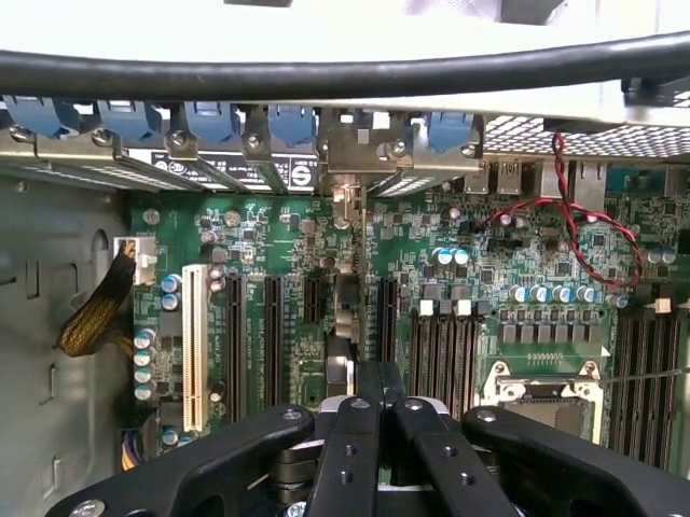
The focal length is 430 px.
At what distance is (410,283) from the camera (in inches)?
9.32

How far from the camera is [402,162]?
0.121 m

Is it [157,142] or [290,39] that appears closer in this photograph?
[290,39]

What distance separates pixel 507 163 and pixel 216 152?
6.18 inches

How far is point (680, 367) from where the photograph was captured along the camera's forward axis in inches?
9.99

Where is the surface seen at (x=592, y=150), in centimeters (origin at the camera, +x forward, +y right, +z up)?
(19.2, 11.3, 5.2)

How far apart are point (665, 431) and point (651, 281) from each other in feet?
0.306

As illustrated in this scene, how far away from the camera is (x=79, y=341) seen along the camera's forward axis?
158 mm

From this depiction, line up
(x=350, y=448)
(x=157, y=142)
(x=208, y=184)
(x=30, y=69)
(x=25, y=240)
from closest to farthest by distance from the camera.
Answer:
(x=30, y=69), (x=350, y=448), (x=157, y=142), (x=25, y=240), (x=208, y=184)

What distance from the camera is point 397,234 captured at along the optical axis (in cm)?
23.4

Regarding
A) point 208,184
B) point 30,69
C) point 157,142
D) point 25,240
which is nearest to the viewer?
point 30,69

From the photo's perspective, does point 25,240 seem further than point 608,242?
No

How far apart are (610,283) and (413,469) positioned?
0.664ft

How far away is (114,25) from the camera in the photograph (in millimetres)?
71

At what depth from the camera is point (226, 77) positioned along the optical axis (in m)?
0.072

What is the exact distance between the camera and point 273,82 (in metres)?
0.073

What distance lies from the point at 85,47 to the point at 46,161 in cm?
6.0

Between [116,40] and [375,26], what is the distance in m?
0.045

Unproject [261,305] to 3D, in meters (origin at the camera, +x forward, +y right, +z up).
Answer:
(0.230, -0.045, -0.023)

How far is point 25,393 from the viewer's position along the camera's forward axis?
15.3 cm

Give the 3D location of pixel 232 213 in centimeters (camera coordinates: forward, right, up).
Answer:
(22.5, -5.9, 2.6)

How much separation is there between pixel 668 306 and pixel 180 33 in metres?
0.269

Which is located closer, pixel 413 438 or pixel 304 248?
pixel 413 438
